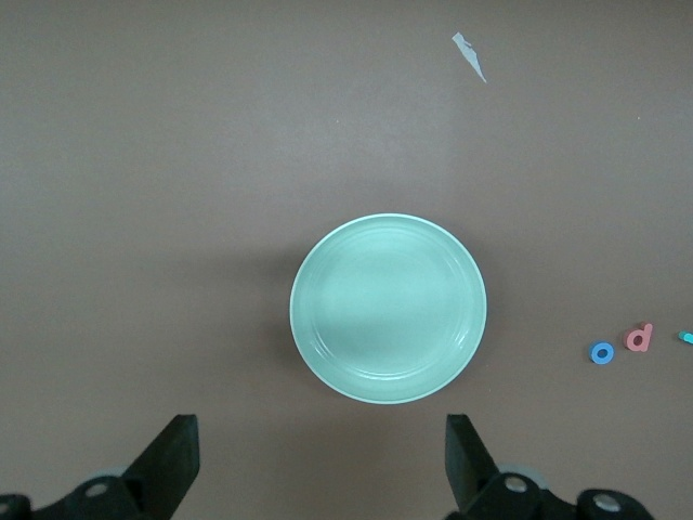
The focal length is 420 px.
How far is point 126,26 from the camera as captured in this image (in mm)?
401

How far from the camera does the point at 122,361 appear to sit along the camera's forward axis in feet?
1.49

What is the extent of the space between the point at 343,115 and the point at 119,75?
0.731ft

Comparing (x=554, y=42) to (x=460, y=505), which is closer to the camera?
(x=460, y=505)

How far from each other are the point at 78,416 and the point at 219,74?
39.9cm

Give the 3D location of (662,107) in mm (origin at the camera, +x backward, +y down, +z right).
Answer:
(-419, -158, 315)

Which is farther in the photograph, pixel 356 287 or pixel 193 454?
pixel 356 287

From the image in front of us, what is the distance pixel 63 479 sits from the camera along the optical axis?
0.47 meters

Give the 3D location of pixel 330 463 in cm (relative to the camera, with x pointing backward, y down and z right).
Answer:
(-47.5, 22.6, -2.2)

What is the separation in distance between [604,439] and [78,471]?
1.969 feet

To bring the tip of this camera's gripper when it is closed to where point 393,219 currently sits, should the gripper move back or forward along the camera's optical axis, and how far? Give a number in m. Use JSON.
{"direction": "forward", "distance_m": 0.249}

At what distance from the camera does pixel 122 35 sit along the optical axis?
1.318 ft

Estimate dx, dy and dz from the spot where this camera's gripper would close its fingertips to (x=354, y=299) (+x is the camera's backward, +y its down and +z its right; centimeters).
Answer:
(-27.6, -2.6, 1.5)

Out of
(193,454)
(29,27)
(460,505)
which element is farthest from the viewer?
(29,27)

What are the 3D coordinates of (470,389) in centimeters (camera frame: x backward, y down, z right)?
(-46.3, 13.8, 13.4)

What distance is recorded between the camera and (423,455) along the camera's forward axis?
0.47m

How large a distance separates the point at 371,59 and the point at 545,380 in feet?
1.27

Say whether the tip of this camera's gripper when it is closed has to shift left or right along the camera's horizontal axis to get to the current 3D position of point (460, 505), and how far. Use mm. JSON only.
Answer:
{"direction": "right", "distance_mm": 43}

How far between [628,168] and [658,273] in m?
0.12

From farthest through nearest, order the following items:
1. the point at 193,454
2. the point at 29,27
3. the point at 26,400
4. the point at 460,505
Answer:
1. the point at 26,400
2. the point at 29,27
3. the point at 193,454
4. the point at 460,505

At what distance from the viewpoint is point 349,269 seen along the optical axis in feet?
1.43

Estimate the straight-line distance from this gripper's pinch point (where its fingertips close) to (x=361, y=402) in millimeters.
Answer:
314

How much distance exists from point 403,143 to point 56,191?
35.6cm

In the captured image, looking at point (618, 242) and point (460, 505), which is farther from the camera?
point (618, 242)

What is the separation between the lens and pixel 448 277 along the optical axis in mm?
435

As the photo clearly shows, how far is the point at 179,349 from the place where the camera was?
0.45m

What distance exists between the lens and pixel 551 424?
0.47 m
